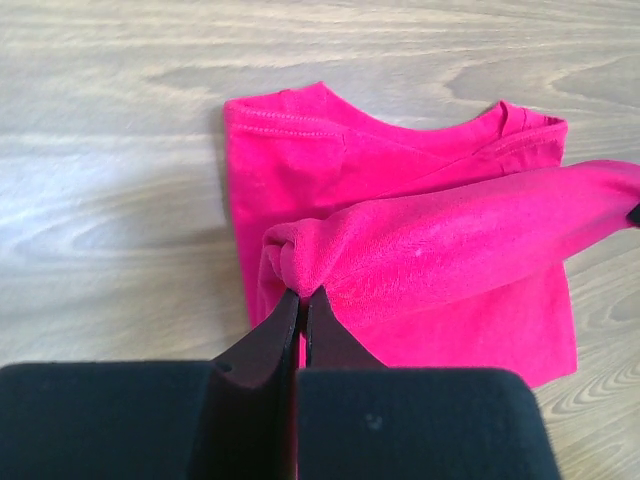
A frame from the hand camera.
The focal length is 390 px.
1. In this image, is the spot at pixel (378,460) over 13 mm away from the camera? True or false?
True
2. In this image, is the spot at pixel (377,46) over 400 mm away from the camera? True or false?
False
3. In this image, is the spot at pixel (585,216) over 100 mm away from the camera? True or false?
True
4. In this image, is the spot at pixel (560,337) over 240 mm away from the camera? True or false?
True
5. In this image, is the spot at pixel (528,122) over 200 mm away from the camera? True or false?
True
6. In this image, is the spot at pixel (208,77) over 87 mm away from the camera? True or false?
True
